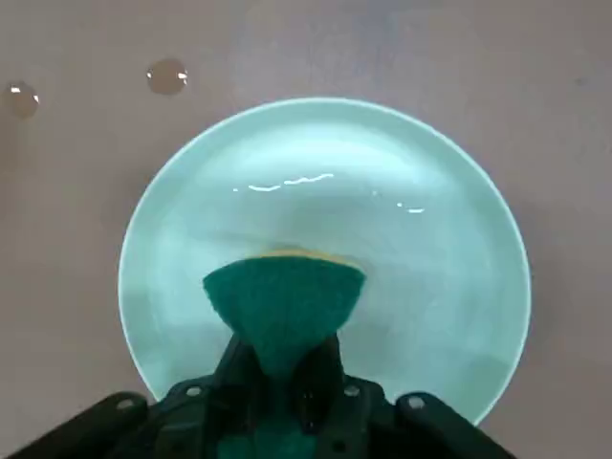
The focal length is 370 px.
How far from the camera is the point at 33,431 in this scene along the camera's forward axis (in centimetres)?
21.3

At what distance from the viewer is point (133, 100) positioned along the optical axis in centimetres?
17.1

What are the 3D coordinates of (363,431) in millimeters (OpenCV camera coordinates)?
(13, 46, 85)

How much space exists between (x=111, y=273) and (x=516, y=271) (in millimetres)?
193

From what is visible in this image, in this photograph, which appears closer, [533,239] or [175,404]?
[175,404]

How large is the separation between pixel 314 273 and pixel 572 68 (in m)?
0.140

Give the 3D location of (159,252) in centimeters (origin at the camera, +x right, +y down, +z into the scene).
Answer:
(-7.1, 0.9, 17.5)

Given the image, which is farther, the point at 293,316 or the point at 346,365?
the point at 346,365

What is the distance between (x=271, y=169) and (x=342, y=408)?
108 mm

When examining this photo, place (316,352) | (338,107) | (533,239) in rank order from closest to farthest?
(316,352)
(338,107)
(533,239)

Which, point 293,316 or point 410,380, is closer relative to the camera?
point 293,316

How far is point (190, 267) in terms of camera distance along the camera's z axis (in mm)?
181

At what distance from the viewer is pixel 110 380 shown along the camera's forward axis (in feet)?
0.664

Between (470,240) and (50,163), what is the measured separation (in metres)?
0.204

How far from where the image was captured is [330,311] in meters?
0.128

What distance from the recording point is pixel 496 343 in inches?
6.49

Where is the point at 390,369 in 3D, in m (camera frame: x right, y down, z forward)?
(0.041, 0.068, 0.185)

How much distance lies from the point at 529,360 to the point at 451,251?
72 mm

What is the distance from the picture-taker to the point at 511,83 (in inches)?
6.21

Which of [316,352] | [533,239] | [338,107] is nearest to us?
[316,352]

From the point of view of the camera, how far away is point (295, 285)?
0.128 m

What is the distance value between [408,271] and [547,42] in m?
0.113

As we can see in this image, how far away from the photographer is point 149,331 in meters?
0.179
